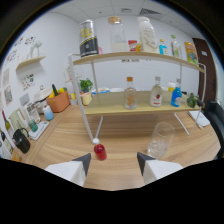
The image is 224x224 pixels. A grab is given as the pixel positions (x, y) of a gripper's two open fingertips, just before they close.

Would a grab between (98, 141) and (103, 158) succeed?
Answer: No

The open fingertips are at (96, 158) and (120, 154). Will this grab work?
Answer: No

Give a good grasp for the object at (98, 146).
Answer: [[89, 154], [111, 149]]

